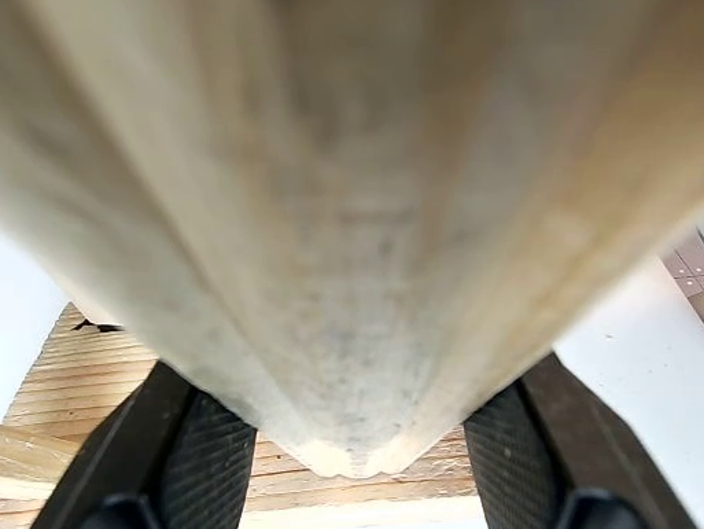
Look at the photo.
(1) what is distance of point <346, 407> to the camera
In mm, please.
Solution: 66 millimetres
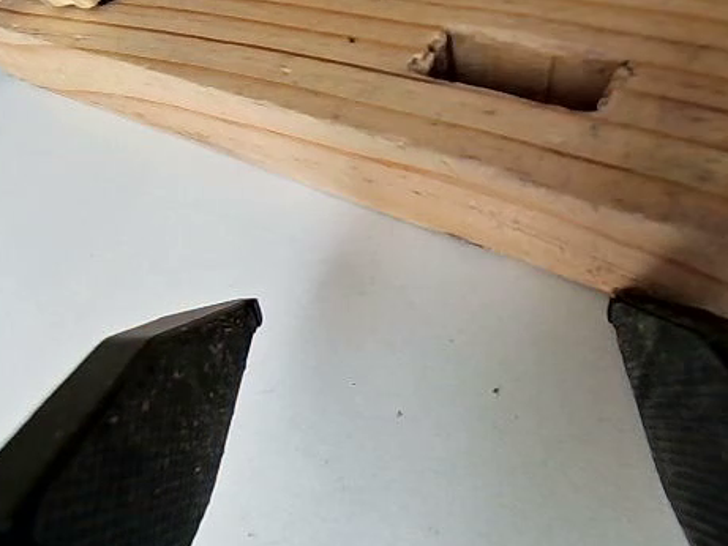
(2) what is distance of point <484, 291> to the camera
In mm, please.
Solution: 105 millimetres
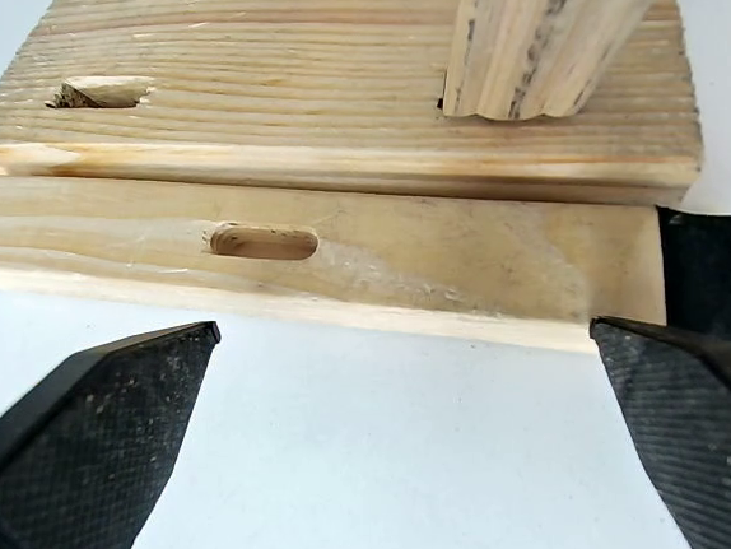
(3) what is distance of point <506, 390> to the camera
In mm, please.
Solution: 109 millimetres
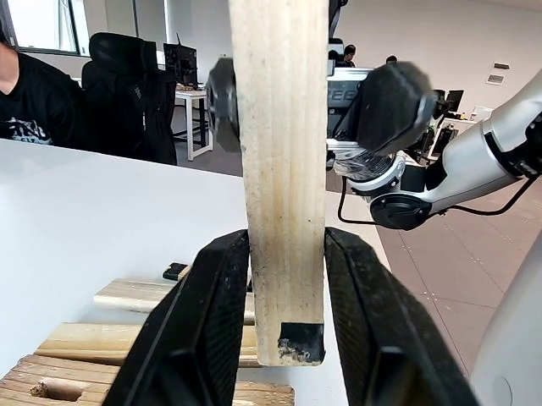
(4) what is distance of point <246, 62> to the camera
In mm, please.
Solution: 78 millimetres
